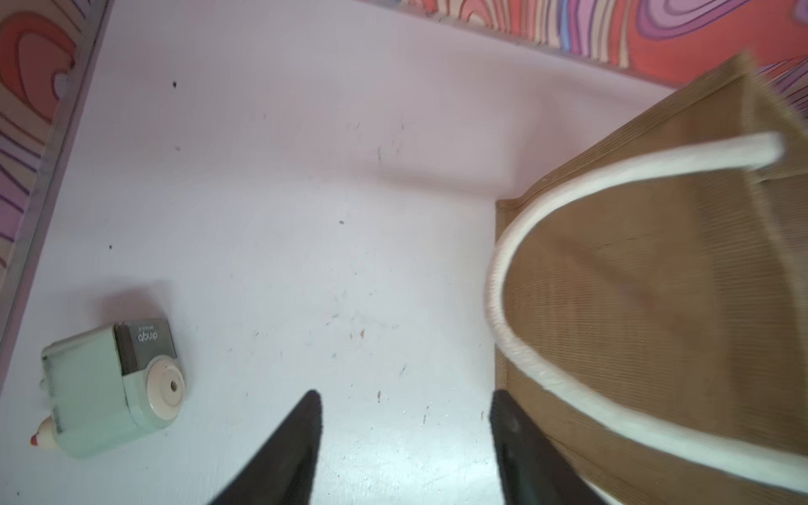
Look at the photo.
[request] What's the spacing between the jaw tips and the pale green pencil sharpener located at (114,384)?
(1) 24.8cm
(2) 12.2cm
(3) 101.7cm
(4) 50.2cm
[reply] 1
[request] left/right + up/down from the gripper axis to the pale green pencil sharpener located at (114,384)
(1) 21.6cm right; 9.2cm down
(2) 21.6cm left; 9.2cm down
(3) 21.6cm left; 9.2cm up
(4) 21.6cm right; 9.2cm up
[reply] 2
